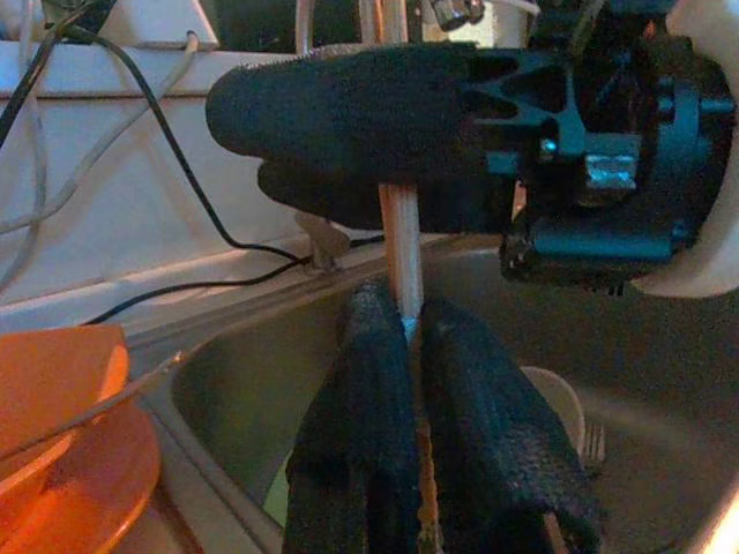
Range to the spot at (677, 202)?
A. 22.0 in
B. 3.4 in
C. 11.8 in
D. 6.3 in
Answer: B
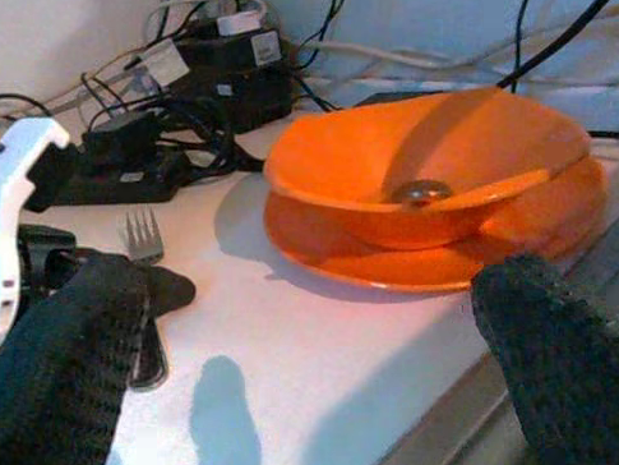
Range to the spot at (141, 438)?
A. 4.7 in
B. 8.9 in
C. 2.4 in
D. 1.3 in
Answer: B
